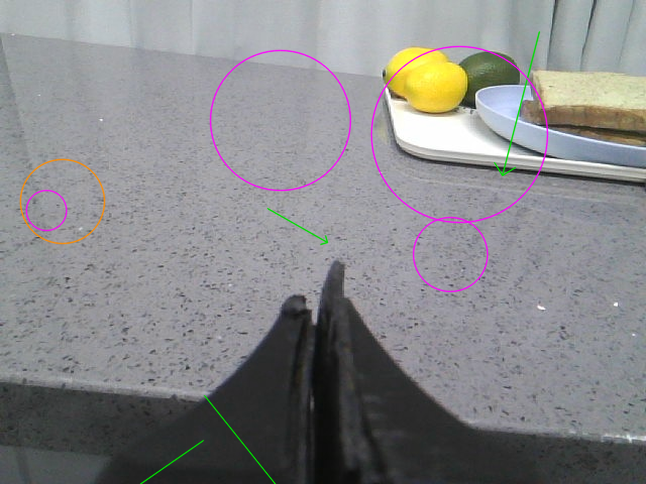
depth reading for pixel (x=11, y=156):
36 centimeters
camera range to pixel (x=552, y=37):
72 centimeters
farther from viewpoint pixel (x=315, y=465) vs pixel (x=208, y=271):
pixel (x=208, y=271)
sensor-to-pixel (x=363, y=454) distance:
6 centimeters
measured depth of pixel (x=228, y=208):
32 centimeters
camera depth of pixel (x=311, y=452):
9 centimeters
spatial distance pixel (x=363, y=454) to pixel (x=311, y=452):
3 centimeters
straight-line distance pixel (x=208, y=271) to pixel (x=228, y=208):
7 centimeters
